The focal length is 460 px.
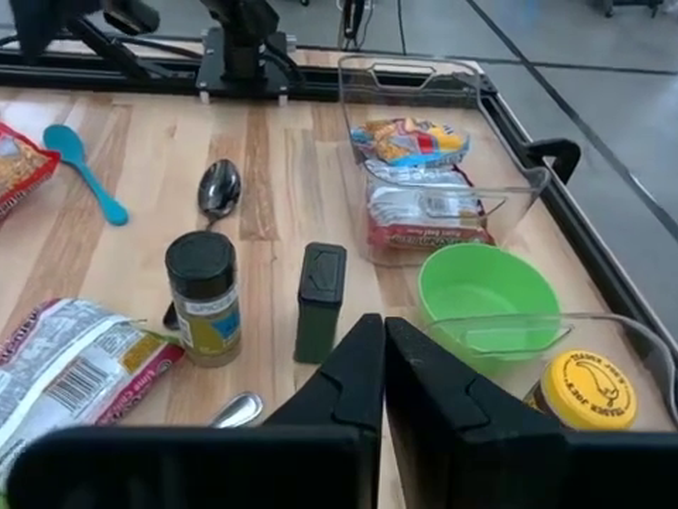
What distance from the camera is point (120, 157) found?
0.530 meters

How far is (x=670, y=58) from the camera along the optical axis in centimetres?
361.4

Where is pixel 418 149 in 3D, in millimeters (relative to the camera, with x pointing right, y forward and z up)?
(84, 485, 111)

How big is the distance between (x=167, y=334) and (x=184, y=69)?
444 mm

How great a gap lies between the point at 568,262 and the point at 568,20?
447.1 centimetres

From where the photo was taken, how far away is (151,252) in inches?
17.07

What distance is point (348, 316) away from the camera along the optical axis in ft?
1.335

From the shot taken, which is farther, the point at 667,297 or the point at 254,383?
the point at 667,297

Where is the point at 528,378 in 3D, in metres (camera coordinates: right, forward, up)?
(0.159, 0.380, -0.103)

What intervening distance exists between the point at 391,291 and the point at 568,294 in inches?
7.05

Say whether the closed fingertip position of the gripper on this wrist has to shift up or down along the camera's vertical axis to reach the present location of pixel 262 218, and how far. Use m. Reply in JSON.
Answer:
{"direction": "up", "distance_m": 0.057}

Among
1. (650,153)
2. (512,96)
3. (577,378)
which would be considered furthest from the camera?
(512,96)

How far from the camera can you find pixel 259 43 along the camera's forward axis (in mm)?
617

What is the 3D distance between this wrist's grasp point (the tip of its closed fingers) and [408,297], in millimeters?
325

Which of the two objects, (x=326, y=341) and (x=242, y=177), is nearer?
(x=326, y=341)

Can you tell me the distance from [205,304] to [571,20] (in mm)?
4783

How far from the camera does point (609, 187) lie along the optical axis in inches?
88.51

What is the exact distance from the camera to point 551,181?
1.848ft

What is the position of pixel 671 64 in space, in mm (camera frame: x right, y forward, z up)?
(2582, 3522, 1474)

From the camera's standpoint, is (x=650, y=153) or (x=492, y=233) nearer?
(x=492, y=233)

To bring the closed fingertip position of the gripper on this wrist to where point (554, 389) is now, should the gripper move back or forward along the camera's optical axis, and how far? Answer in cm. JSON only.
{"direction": "forward", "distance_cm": 14.0}

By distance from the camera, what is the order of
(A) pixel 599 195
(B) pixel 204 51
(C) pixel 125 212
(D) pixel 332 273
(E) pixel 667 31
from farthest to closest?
(E) pixel 667 31 > (A) pixel 599 195 > (B) pixel 204 51 > (C) pixel 125 212 > (D) pixel 332 273

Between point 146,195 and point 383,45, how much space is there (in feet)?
10.064

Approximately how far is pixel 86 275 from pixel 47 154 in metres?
0.140

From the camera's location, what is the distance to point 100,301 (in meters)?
0.389

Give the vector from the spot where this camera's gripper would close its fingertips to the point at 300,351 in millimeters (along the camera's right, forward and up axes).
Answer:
(-42, 249, -56)

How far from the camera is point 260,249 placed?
1.483 ft
